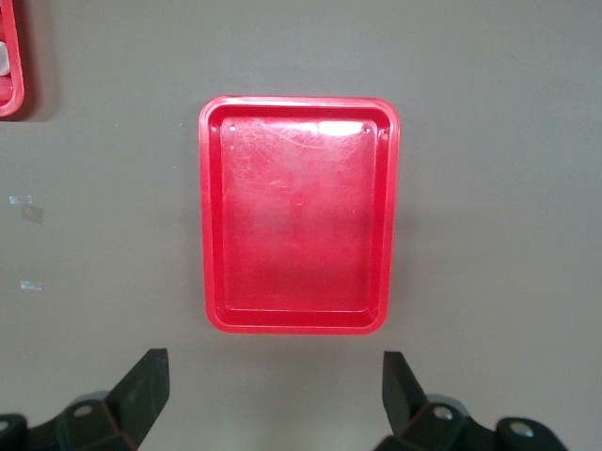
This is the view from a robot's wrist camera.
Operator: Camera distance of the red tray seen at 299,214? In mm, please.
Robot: Roughly 526 mm.
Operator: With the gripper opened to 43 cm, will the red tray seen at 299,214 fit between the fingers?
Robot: Yes.
